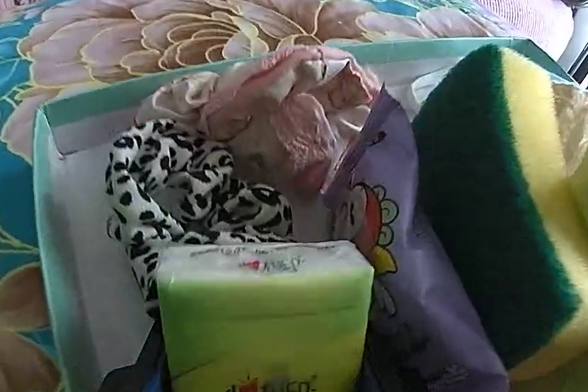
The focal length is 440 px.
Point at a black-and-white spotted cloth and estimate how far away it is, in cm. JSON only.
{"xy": [160, 163], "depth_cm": 13.7}
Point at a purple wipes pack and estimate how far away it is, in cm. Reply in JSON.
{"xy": [423, 313], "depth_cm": 9.4}
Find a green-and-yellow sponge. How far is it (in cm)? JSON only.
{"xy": [494, 189], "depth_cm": 9.5}
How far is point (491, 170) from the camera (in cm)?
9.7
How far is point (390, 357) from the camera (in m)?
0.098
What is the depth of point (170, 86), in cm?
15.6
